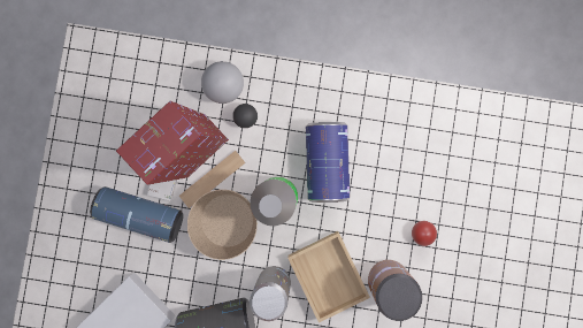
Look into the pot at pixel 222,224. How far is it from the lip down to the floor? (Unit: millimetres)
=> 53 millimeters.
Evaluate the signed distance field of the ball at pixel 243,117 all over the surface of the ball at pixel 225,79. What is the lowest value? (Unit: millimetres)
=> 11 millimeters.
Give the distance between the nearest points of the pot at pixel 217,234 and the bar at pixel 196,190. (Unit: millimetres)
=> 10 millimeters.
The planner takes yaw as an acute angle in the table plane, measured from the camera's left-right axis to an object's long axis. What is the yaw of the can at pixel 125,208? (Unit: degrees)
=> 17°.
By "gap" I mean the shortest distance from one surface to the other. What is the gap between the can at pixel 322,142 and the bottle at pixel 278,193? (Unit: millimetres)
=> 15 millimeters.
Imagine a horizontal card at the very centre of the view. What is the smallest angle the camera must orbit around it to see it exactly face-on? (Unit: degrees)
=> 2°.
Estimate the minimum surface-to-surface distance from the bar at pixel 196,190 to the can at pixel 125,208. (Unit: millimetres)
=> 12 millimeters.
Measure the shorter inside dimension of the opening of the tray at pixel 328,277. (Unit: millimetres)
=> 79 millimeters.
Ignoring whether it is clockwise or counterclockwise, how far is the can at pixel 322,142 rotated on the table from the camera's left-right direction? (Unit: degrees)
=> 88°.
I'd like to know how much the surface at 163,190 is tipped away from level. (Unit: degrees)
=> 0°.
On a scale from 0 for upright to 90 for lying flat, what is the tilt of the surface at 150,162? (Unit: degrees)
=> 90°.
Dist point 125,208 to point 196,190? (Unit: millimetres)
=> 111 millimeters.
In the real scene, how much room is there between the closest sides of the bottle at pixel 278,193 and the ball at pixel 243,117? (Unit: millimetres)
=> 86 millimeters.
